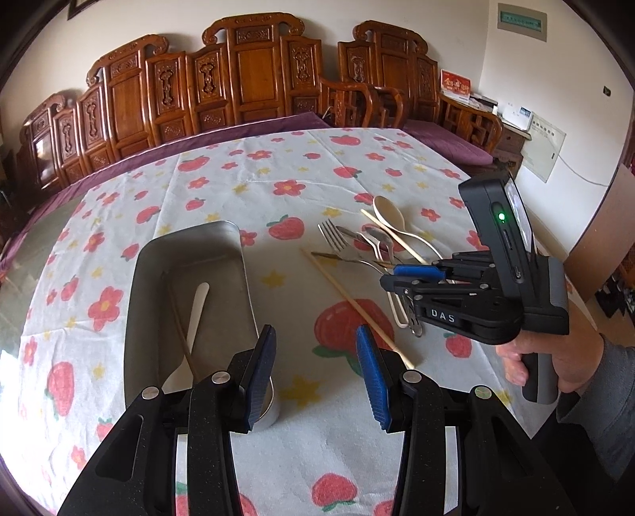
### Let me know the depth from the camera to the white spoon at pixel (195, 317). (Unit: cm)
I'd estimate 22.6 centimetres.

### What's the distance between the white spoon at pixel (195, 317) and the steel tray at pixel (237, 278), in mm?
About 69 millimetres apart.

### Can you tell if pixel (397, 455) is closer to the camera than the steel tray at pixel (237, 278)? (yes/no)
yes

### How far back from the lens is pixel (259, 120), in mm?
Approximately 1057 millimetres.

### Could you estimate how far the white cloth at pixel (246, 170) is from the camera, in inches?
The white cloth at pixel (246, 170) sits about 17.5 inches away.

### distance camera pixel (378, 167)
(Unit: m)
It's 0.466 metres away.

